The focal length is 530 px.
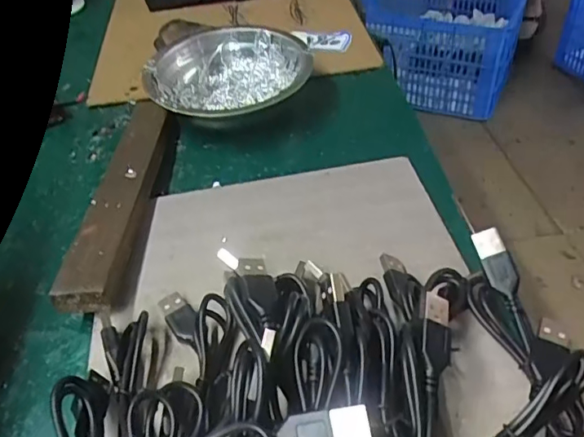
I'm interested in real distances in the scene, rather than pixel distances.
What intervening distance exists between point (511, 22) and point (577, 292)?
1.901ft

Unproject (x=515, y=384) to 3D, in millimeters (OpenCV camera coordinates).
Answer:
(99, 74, 237)

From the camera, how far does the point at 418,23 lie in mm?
1057

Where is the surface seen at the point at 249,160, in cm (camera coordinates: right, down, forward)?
(-3.0, -4.1, 38.0)

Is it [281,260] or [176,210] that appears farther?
[176,210]

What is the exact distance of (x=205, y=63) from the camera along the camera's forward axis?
0.43 metres

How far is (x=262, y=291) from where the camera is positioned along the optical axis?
23.3 cm

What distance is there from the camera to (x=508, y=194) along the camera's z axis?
117.7cm

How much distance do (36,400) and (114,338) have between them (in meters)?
0.05

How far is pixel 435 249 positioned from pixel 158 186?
0.19 m

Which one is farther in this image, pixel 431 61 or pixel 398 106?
pixel 431 61

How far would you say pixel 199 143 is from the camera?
15.64 inches

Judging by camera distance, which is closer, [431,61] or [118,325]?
[118,325]

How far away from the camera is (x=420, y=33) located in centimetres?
107.2

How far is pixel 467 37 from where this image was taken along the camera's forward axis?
102.8 cm

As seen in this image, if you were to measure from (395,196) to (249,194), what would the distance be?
91mm

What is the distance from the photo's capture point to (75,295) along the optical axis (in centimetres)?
27.0

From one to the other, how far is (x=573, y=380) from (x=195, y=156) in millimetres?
274

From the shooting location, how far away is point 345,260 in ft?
0.99

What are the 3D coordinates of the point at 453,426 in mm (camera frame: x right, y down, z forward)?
(69, 88, 226)

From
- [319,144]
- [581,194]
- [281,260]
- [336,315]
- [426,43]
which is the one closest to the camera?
[336,315]

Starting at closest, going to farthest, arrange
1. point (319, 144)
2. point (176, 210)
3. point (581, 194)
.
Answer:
1. point (176, 210)
2. point (319, 144)
3. point (581, 194)

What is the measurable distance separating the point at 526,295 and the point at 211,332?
95.8 centimetres
